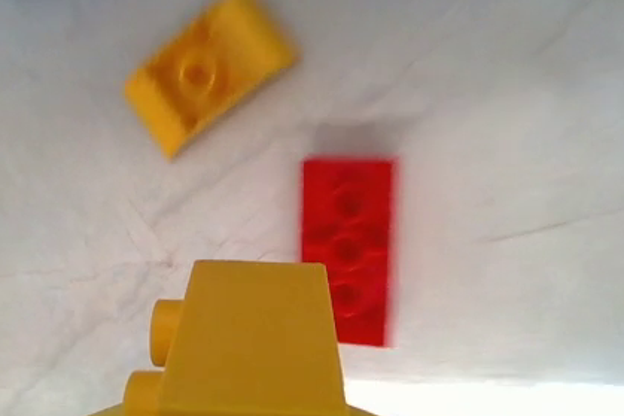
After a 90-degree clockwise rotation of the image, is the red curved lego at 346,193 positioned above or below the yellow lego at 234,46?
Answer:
below
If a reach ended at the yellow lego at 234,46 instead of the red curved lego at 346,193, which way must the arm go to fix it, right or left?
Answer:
right
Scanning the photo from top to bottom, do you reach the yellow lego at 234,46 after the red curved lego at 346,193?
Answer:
no
